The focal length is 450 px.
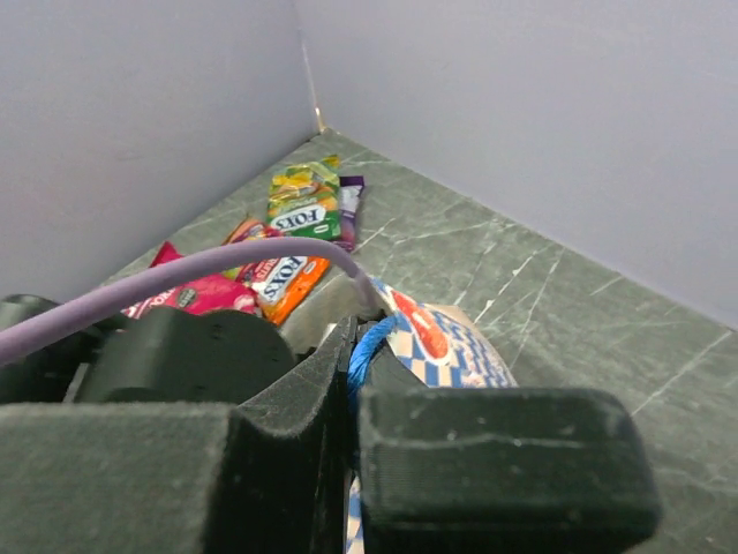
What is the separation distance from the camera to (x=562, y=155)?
0.619 m

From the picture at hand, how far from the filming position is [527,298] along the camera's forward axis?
2.154 feet

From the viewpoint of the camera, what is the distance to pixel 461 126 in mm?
710

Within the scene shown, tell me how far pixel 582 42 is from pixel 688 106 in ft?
0.437

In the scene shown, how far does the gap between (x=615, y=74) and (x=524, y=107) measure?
12.7cm

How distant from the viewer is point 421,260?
2.340 feet

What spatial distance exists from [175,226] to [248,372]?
72.2 centimetres

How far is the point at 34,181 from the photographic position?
0.612 meters

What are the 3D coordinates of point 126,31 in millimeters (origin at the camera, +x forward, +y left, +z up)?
(610, 342, 329)

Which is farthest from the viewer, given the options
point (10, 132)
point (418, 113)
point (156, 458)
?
point (418, 113)

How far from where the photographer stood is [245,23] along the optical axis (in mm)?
735

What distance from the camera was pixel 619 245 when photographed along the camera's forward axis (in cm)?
65.0

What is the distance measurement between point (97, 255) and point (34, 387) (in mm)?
635

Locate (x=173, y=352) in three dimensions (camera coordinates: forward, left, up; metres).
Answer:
(0.167, 0.075, -0.029)

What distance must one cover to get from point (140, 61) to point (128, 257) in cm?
32.0

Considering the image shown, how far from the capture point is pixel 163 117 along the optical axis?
70.7cm

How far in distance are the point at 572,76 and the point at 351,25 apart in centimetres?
37.6

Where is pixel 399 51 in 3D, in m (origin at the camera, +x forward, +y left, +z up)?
(0.698, -0.034, 0.344)

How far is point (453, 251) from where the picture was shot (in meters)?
0.721

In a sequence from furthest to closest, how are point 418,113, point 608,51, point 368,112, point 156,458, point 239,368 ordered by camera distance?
point 368,112 → point 418,113 → point 608,51 → point 239,368 → point 156,458

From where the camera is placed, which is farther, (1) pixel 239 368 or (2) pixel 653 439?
(2) pixel 653 439

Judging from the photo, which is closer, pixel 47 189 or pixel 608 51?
pixel 608 51

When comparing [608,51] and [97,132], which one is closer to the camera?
[608,51]
